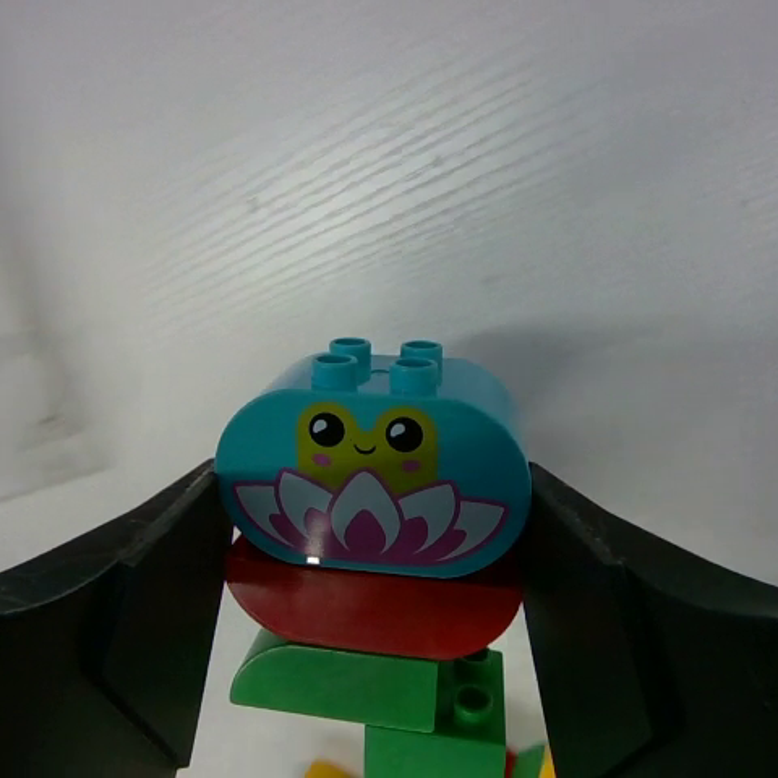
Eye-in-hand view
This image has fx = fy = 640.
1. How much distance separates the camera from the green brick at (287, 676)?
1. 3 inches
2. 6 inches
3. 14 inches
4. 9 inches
2
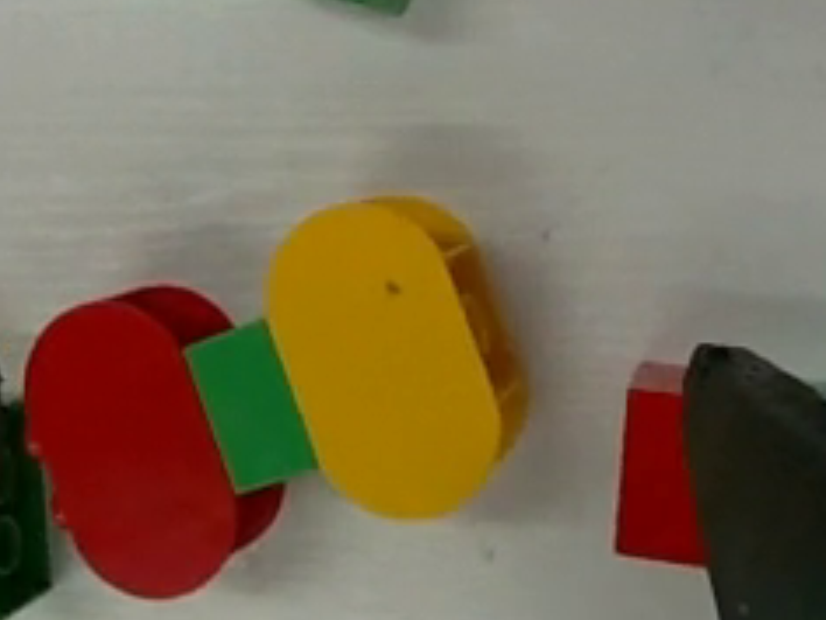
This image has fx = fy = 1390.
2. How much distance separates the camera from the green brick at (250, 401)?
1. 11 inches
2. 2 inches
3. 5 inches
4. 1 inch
1
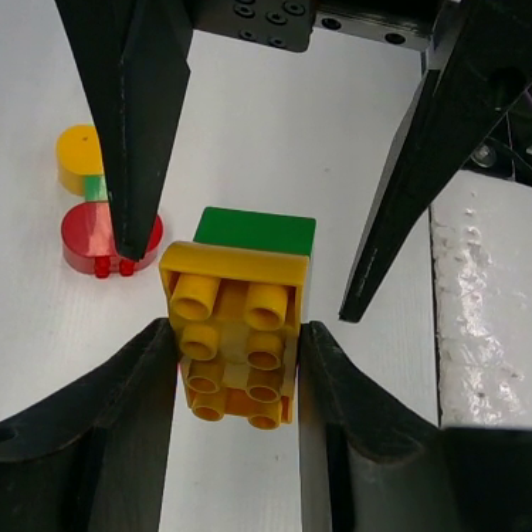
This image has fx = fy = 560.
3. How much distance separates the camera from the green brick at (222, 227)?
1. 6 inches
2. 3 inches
1
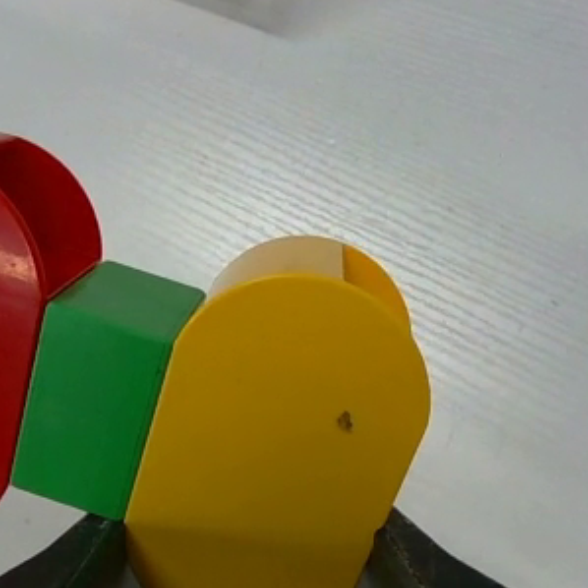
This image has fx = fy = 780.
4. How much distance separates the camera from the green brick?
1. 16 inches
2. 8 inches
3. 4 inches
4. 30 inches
3
